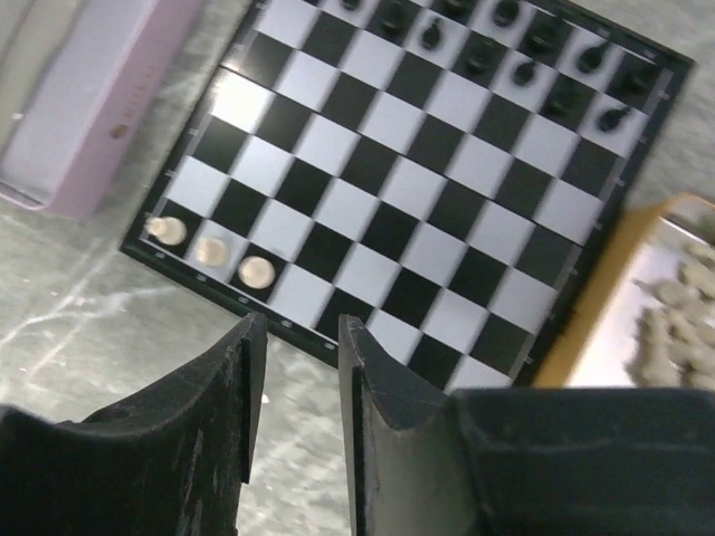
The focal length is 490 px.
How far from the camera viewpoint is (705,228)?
322mm

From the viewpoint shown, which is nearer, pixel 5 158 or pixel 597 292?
pixel 597 292

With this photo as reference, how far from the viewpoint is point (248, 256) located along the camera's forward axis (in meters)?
0.314

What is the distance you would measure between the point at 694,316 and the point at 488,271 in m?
0.137

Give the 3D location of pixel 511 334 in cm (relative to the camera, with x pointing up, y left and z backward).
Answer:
(-4.2, -9.7, -31.8)

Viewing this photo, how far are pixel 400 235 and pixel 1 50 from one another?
0.314 metres

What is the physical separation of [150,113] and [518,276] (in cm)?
27.6

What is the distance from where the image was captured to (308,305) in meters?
0.314

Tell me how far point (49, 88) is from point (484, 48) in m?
0.305

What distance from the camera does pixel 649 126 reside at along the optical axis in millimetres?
326

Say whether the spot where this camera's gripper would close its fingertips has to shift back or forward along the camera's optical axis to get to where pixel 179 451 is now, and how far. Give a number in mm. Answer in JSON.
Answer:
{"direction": "back", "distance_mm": 75}

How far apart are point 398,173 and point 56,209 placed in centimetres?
21.9

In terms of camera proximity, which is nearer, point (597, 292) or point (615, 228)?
point (597, 292)

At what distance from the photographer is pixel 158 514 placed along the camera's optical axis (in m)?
0.064

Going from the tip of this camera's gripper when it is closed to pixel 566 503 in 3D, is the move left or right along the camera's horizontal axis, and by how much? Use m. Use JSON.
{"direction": "right", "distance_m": 0.030}

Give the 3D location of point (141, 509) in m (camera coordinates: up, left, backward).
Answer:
(-0.031, 0.027, -0.059)

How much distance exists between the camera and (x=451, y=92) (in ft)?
1.057

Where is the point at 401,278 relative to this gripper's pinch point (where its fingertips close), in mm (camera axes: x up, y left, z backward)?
(11, -45, -168)

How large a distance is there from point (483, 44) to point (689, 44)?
146 mm

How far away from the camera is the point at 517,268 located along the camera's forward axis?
31.9 cm

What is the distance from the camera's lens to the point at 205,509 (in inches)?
3.49

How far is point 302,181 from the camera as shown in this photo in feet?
1.041

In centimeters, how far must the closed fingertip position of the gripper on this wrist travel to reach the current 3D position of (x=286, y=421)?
20.1

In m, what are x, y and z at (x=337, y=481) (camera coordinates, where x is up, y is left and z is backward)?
(-0.144, 0.014, -0.327)
